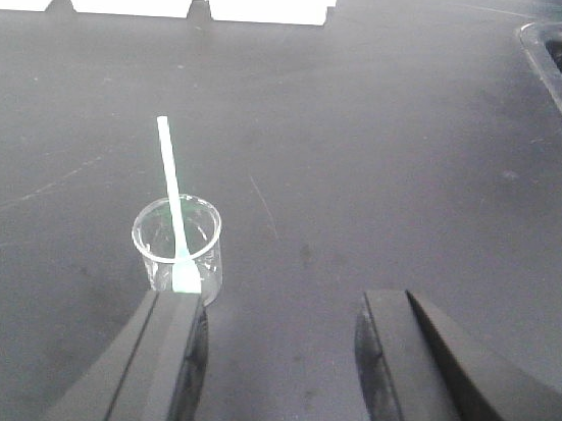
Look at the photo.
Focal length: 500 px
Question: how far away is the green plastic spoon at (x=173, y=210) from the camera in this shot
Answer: ~11.8 in

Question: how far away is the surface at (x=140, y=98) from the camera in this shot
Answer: ~18.1 in

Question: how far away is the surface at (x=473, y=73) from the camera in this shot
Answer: ~19.8 in

